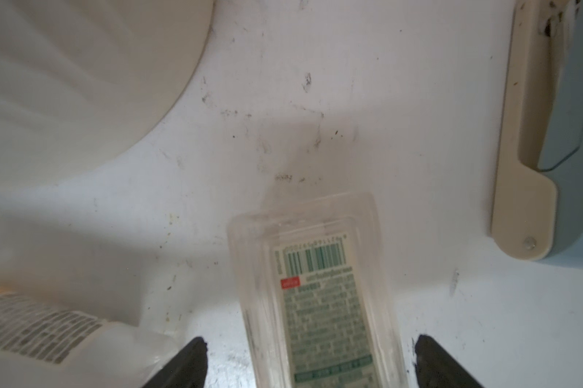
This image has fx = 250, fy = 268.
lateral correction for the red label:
Left 0.5 centimeters
